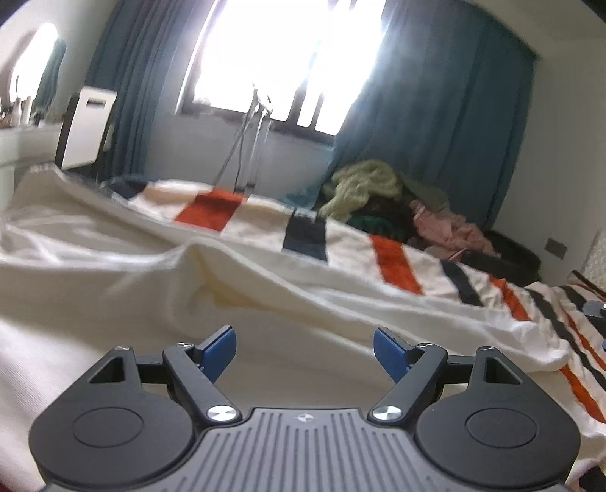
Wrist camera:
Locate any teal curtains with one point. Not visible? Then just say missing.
(436,113)
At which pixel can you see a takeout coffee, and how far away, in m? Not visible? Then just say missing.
missing
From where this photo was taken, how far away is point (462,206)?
1.86m
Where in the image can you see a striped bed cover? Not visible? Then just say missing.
(394,261)
